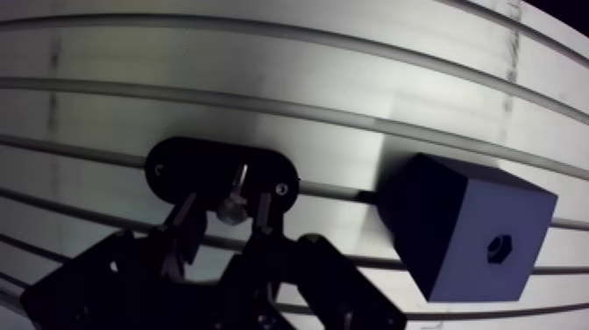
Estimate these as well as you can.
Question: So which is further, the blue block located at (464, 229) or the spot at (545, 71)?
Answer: the spot at (545, 71)

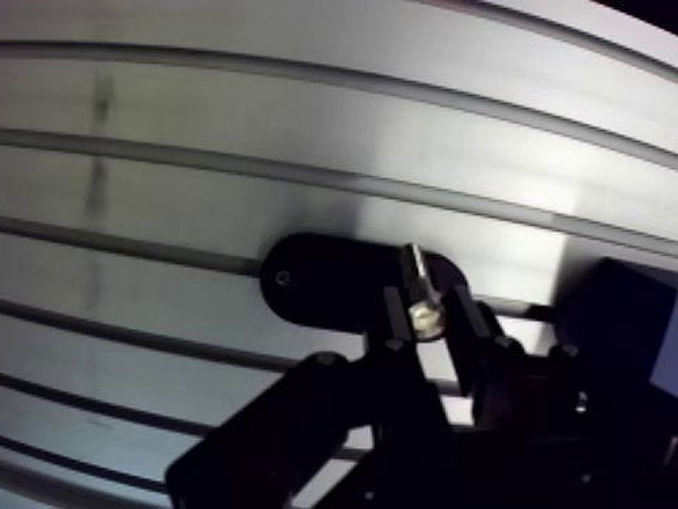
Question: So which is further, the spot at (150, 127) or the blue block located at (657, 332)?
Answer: the spot at (150, 127)

